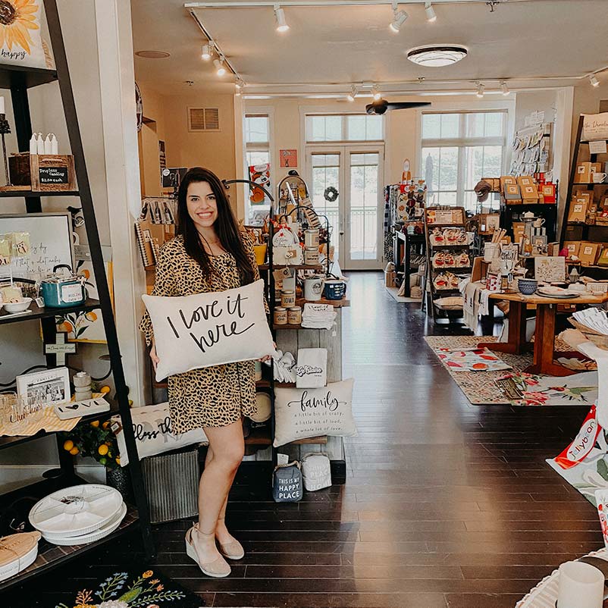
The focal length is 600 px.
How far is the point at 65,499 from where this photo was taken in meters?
2.50

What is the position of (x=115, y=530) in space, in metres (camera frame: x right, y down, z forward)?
(-0.75, 0.90, 2.40)

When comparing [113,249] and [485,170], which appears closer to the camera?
[113,249]

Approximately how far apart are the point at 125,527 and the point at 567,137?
7.07 meters

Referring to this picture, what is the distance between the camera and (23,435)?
2170 mm

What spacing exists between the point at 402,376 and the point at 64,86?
3631mm

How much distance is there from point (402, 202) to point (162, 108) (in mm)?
3909

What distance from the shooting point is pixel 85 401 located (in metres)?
2.46

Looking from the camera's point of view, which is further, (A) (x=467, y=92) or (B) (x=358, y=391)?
(A) (x=467, y=92)

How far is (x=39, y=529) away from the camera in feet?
7.53

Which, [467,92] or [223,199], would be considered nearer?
[223,199]

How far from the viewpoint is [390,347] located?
19.6 ft

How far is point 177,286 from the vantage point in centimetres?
231

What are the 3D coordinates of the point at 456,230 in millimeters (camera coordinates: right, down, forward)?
(1866, -894, 7352)

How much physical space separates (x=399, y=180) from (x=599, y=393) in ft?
27.3

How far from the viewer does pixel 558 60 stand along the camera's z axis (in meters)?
5.77

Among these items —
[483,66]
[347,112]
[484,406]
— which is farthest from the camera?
[347,112]

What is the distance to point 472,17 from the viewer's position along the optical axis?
4332 millimetres

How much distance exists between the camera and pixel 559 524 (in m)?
2.77

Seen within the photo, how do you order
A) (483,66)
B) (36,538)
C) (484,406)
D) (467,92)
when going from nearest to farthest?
(36,538), (484,406), (483,66), (467,92)

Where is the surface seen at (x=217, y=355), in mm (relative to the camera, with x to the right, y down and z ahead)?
(-324, 194, 2250)

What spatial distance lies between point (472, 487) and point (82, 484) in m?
1.92

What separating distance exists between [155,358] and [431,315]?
547cm
